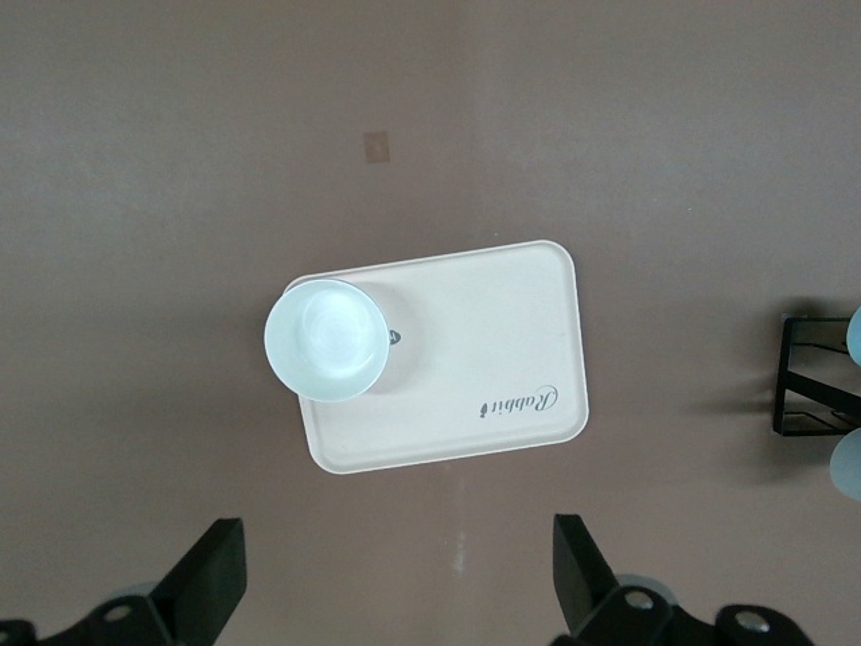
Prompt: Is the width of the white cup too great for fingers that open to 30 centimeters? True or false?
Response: False.

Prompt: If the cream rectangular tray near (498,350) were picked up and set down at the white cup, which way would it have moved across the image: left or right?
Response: left

